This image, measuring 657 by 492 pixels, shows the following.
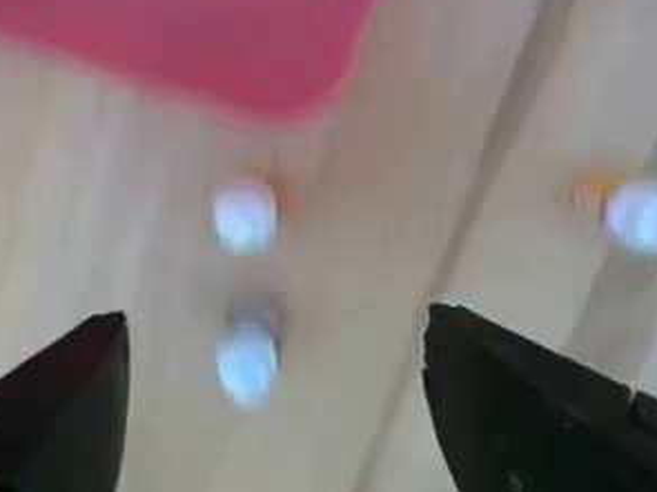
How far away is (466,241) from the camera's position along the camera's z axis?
9.79 inches

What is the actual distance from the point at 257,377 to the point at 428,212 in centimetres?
7.8

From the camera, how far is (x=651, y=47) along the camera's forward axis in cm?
23.3

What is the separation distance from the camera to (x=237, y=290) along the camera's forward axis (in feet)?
0.824

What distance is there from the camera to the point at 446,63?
232mm

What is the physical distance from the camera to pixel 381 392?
0.263 meters

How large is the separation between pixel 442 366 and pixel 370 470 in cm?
18.0

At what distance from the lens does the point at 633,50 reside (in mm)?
233

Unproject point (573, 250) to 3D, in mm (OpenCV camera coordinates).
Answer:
(78, 1, 250)

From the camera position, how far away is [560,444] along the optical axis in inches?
3.06

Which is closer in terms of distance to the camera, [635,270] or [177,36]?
[177,36]

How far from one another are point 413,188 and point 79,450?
181 mm

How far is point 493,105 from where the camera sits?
0.776ft

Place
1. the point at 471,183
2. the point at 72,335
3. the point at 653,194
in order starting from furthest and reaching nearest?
the point at 471,183 > the point at 653,194 > the point at 72,335

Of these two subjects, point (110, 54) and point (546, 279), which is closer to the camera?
point (110, 54)

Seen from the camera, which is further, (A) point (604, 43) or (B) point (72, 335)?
(A) point (604, 43)

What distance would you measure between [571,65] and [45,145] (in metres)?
0.172

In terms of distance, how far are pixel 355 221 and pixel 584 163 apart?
0.242 ft

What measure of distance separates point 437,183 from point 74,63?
12.6 centimetres

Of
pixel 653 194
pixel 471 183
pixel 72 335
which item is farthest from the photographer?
pixel 471 183

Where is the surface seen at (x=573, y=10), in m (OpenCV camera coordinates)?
(0.073, -0.072, 0.229)

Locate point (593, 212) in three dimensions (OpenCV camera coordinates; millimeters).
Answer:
(83, -11, 246)

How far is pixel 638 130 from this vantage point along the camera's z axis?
0.788 feet
